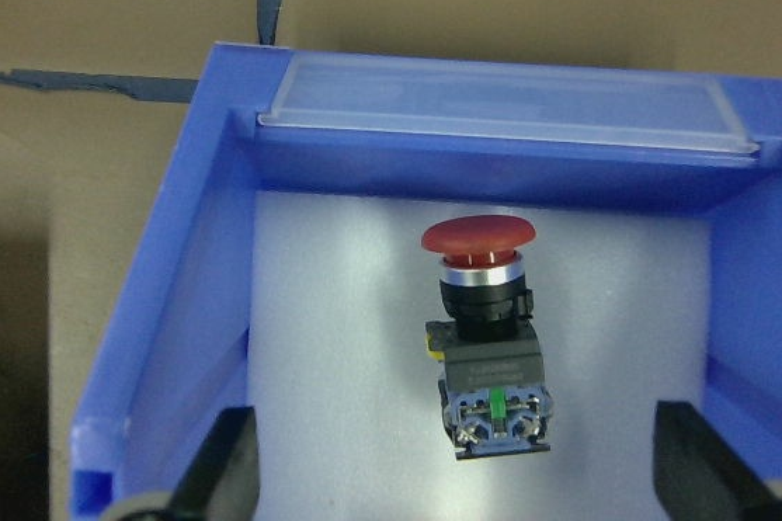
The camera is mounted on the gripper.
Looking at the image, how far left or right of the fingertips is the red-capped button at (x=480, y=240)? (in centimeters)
1.3 right
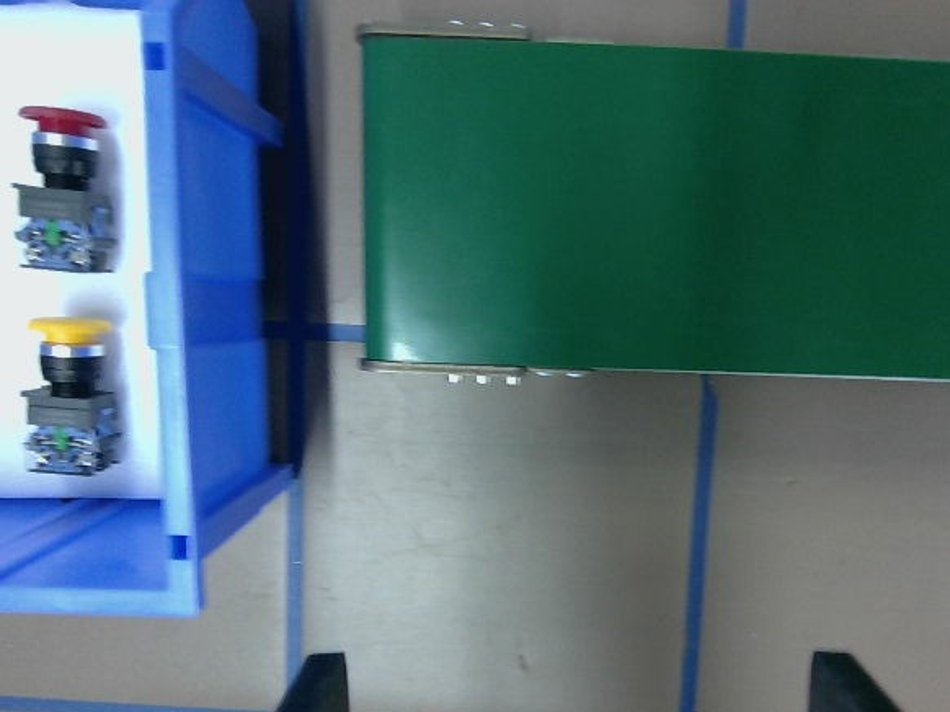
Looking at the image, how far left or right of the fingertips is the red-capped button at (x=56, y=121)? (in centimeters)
23.7 left
